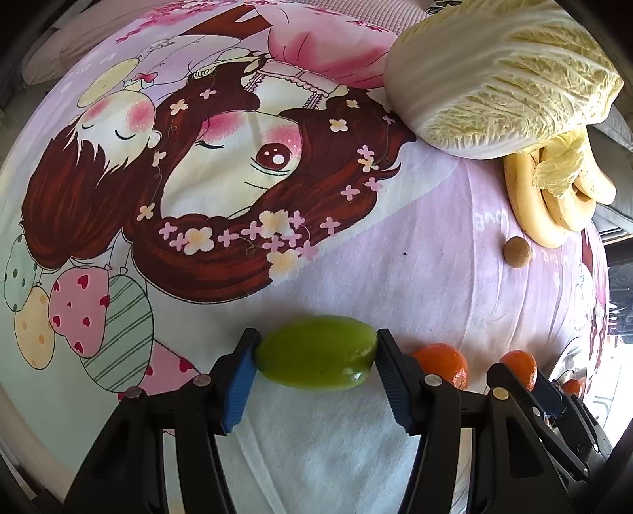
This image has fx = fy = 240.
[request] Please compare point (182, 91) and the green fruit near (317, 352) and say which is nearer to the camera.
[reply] The green fruit near (317, 352).
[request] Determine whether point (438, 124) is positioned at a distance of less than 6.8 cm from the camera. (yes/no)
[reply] No.
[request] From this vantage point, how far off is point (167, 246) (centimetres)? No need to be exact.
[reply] 11 cm.
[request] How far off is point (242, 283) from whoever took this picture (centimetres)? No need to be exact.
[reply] 12 cm.
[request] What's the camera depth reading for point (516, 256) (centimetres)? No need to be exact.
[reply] 14 cm.
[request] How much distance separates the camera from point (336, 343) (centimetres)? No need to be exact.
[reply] 9 cm.
